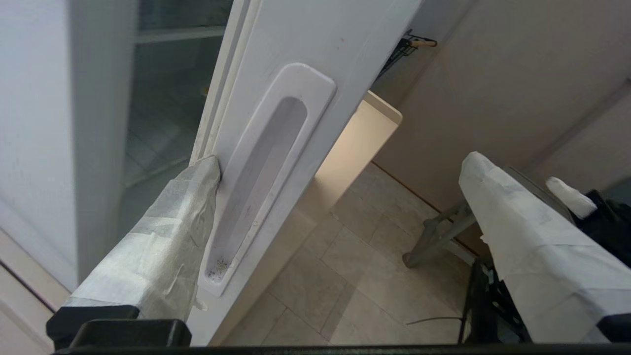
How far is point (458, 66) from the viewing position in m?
1.431

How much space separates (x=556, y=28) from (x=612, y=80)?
0.284 m

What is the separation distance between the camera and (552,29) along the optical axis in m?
1.231

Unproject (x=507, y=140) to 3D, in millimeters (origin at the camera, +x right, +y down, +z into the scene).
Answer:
(896, -197, 1508)

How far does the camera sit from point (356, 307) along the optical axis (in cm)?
128.3

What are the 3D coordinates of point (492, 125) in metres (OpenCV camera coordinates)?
(0.821, -0.266, 1.499)

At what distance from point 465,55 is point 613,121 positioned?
24.26 inches

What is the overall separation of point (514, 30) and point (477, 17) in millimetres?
151

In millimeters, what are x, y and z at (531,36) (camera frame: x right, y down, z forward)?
(850, -579, 1270)

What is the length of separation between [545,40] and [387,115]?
0.959 meters

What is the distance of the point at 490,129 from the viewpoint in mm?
1516

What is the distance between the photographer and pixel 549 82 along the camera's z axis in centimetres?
132.2

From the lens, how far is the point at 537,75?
133.0cm

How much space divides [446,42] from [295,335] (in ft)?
4.370

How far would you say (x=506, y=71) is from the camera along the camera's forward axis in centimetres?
136.7

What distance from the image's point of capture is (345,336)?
121.6 cm

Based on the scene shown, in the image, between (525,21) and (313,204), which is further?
(525,21)

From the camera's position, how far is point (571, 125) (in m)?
1.352

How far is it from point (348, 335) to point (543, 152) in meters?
1.161
